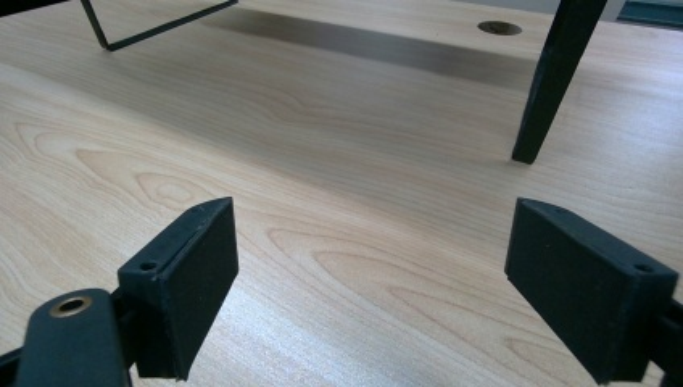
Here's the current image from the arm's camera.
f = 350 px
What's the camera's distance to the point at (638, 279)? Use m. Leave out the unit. 0.062
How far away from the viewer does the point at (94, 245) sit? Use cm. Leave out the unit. 23.1
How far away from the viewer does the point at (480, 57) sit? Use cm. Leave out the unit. 46.6
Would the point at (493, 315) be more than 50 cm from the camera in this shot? no
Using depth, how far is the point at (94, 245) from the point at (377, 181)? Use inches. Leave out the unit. 8.0
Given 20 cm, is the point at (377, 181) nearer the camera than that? no
